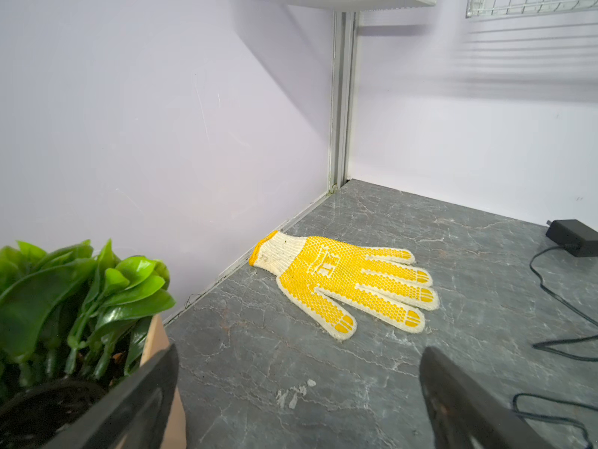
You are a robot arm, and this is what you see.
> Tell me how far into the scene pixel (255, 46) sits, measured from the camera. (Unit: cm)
34.2 cm
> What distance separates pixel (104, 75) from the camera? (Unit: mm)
221 mm
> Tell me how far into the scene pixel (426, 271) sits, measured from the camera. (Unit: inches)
13.0 in
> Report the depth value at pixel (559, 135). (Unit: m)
0.380 m
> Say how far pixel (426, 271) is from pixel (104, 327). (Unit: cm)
33.2 cm
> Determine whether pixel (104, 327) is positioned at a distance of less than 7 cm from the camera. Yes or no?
no
